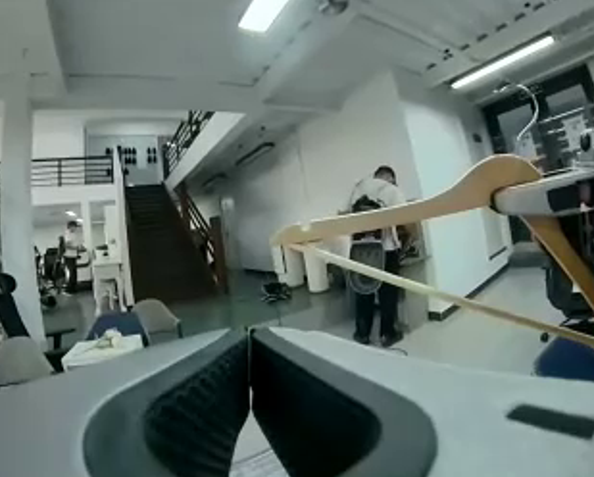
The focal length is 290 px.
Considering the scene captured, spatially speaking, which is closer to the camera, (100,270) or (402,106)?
(402,106)

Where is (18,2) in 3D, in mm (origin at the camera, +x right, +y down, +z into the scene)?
(-1705, -1442, 913)

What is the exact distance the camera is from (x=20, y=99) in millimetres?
1591

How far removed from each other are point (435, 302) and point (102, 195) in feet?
20.335

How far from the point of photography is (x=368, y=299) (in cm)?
272.1

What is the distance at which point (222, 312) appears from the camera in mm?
3506

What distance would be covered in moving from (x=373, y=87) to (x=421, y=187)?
1.293 meters

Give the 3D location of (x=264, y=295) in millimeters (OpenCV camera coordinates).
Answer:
(-452, 818, 4158)

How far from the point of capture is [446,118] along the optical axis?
3.521 metres

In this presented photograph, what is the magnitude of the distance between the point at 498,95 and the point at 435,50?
2039 mm

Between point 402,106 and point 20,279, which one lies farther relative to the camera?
point 402,106

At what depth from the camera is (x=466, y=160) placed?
12.108 ft

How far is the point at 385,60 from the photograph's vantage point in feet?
9.364

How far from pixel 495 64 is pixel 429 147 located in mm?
1130

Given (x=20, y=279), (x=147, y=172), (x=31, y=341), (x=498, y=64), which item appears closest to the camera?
(x=31, y=341)

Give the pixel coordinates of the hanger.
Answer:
(431, 204)

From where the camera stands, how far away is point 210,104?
2.695 meters

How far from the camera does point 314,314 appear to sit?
331.5cm
